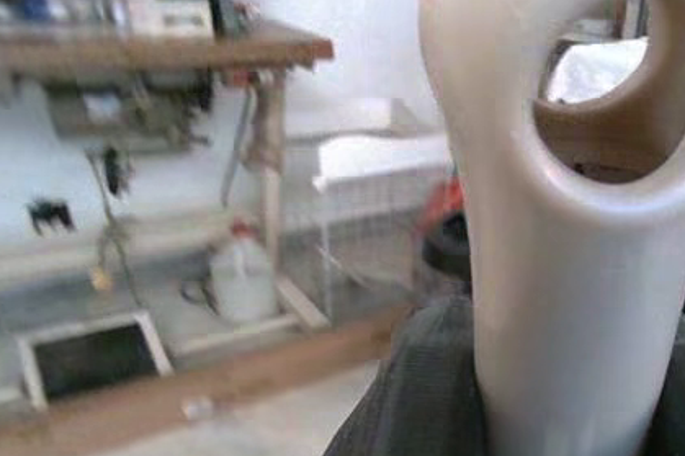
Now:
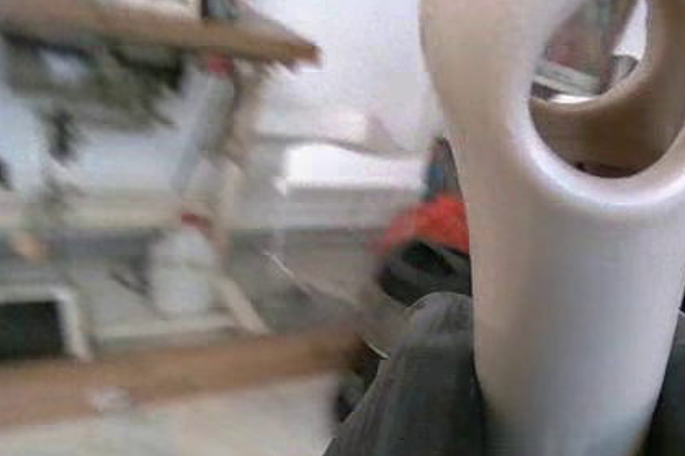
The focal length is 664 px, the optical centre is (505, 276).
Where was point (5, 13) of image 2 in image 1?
[41, 66]
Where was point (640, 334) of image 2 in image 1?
on the gripper
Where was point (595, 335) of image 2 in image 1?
moved
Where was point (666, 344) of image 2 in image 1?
on the gripper
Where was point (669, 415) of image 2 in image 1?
on the gripper
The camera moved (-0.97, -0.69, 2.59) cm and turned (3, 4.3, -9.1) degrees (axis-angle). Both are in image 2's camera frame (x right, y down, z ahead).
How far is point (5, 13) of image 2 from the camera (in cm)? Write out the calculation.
Same point in image 1: (41, 66)
Lens distortion: small
With the camera's turn undone = (41, 66) rotated by (-3, -4.3, 9.1) degrees = (11, 16)
Parallax in x = 11 − 5 = 6 px, too small to triangulate
Estimated depth ≈ 92.4 cm
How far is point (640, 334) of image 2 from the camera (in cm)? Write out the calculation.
Same point in image 1: it moves with the camera, so can't triangulate
Estimated depth ≈ 6.5 cm
